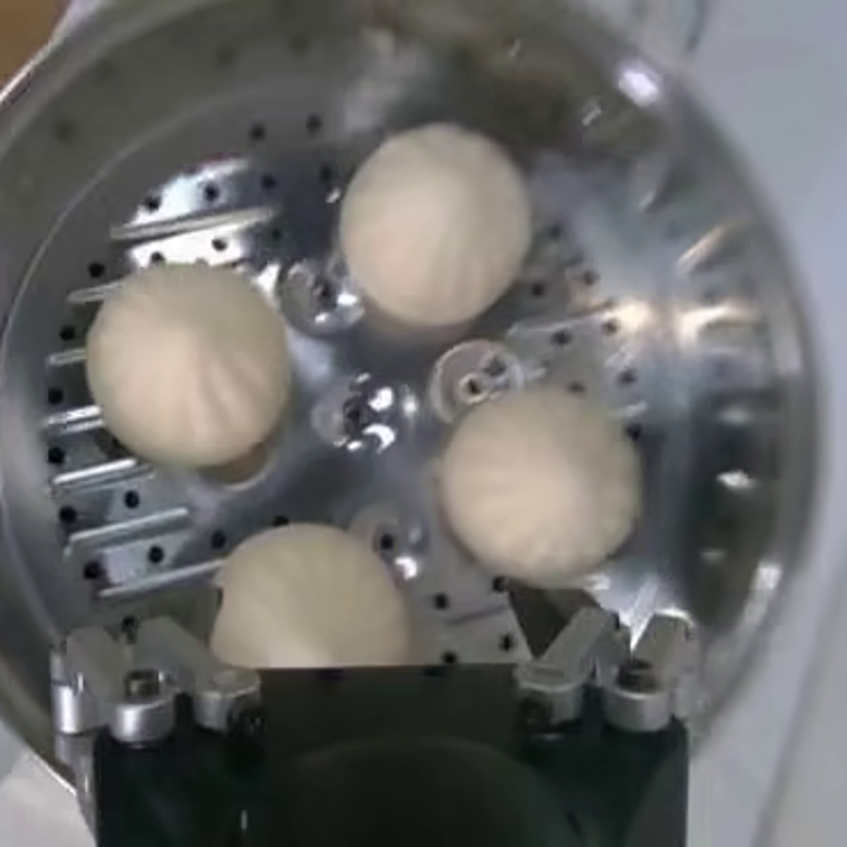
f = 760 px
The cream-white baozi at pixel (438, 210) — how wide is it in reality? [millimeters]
71 mm.
